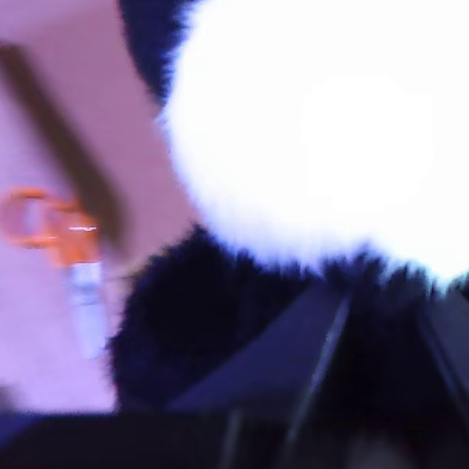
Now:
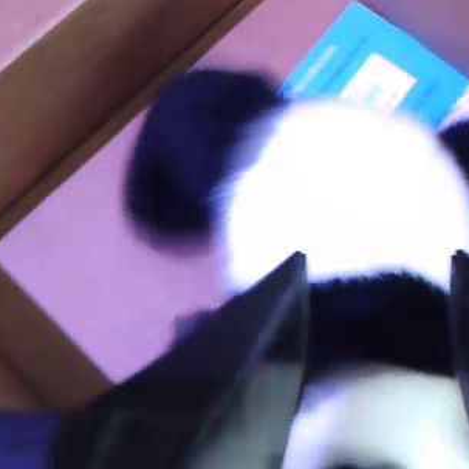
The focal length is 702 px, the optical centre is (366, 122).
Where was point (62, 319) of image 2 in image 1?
hidden
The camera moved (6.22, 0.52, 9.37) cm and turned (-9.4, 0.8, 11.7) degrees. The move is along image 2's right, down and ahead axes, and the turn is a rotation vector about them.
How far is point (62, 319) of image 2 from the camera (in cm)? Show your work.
Same point in image 1: hidden, so can't triangulate
Depth by eye ≈ 25.7 cm
